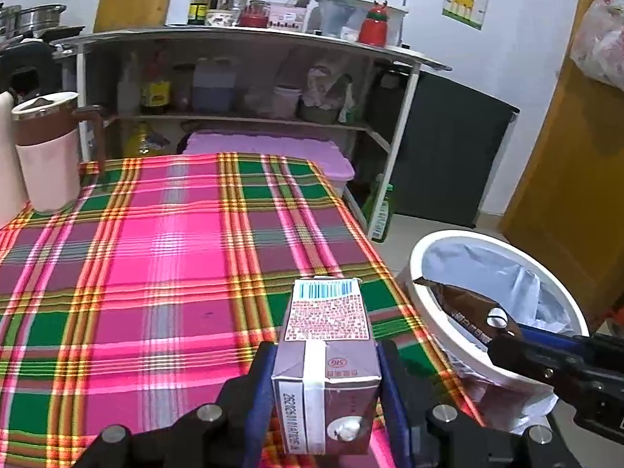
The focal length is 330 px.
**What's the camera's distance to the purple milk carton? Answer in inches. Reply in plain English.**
I'd say 4.0 inches.

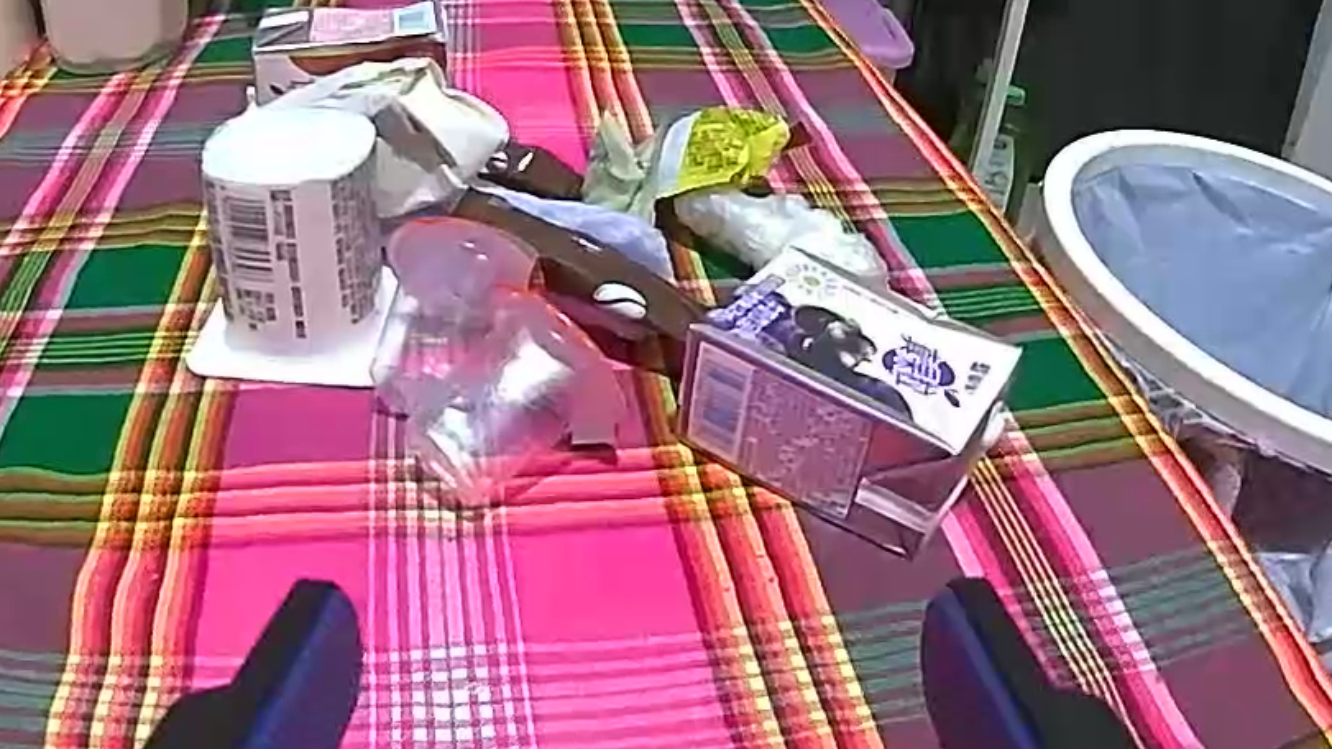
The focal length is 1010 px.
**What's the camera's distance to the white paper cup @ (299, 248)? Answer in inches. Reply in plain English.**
I'd say 9.8 inches.

